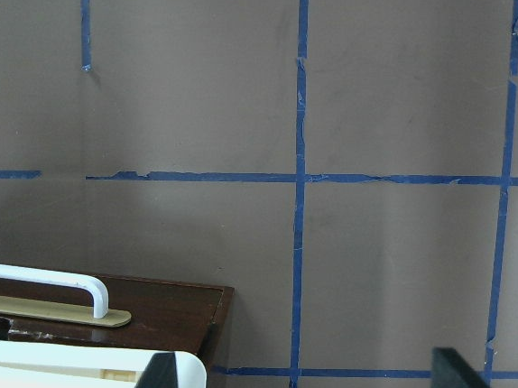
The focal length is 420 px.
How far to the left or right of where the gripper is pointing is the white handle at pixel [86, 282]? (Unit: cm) left: 15.8
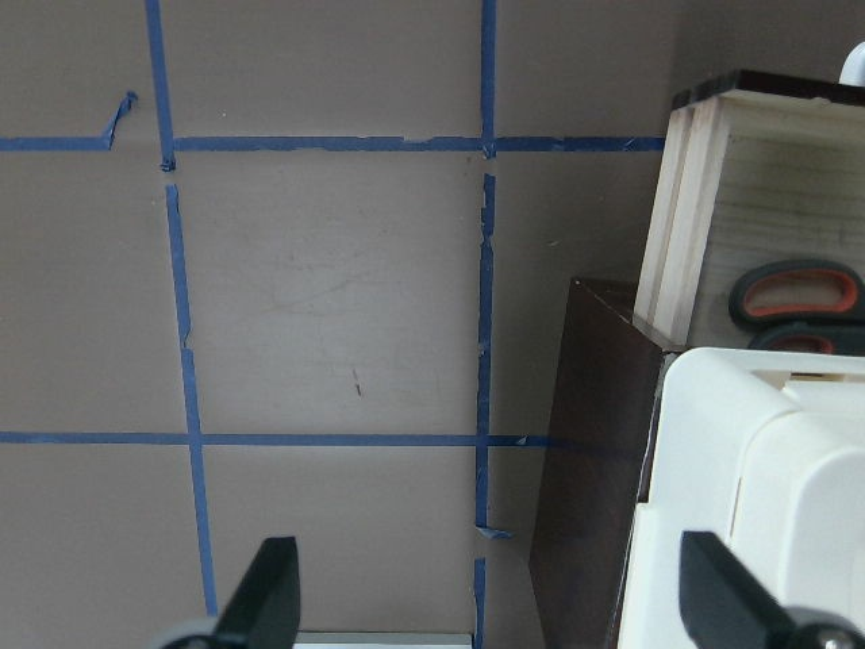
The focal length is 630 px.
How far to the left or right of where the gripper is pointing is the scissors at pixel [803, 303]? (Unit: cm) right: 20.0
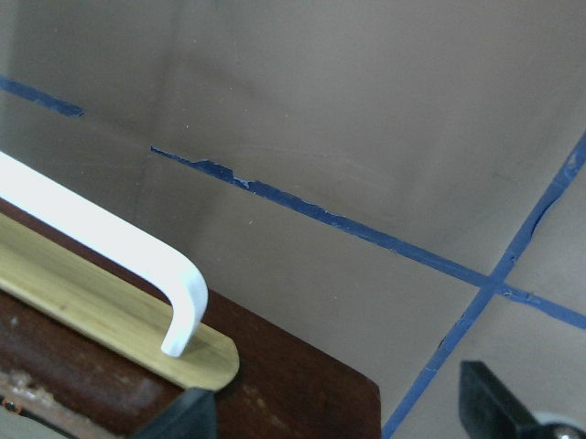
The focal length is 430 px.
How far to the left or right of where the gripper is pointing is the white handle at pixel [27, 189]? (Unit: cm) left: 10.1
